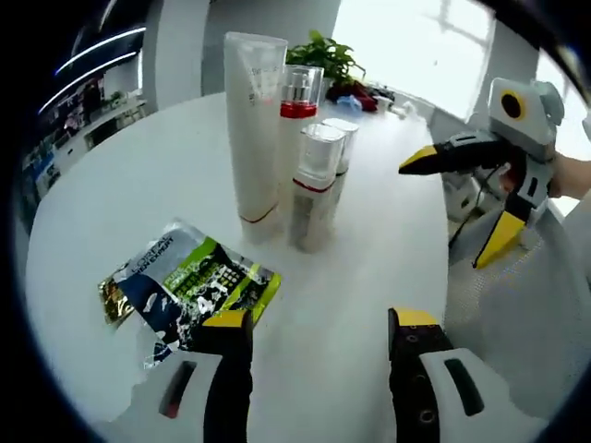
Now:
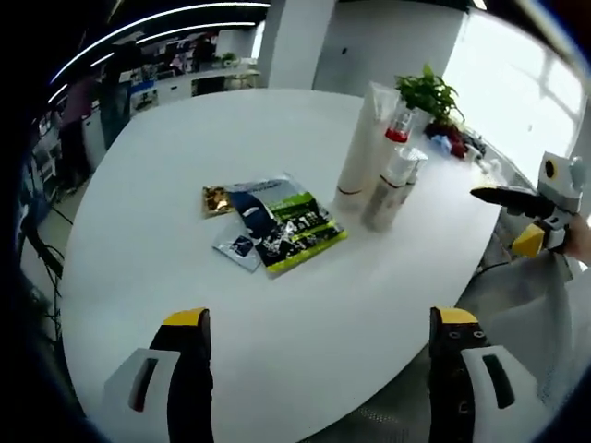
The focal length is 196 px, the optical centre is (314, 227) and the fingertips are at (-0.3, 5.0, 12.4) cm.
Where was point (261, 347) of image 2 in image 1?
out of view
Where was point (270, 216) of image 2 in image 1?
[173, 300]
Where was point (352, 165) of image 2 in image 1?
[244, 180]
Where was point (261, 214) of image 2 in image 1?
[163, 302]
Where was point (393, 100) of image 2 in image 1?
[279, 55]
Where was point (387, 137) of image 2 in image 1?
[285, 118]
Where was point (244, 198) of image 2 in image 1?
[138, 285]
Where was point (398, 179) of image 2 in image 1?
[324, 177]
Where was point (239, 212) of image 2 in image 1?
[139, 311]
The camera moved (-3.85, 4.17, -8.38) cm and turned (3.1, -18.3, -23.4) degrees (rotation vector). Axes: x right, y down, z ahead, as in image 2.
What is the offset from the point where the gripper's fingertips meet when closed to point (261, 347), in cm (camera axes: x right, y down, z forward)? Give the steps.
Same point in image 1: out of view, so can't triangulate
Depth by eye ≈ 15.2 cm
Right of the camera ≈ -4.9 cm
Down from the camera ≈ 11.1 cm
From the fingertips = (right, down, depth) − fingertips = (-4.9, 11.1, 15.2) − (-0.3, 5.0, 12.4) = (-4.6, 6.1, 2.8) cm
Between the fingers? no
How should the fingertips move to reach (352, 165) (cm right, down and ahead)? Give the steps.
Same point in image 1: (244, 180)
Lens distortion: too large to triangulate
Depth by eye ≈ 24.0 cm
Right of the camera ≈ 4.9 cm
Down from the camera ≈ -8.0 cm
From the fingertips = (right, down, depth) − fingertips = (4.9, -8.0, 24.0) − (-0.3, 5.0, 12.4) = (5.2, -13.0, 11.6) cm
Between the fingers? no
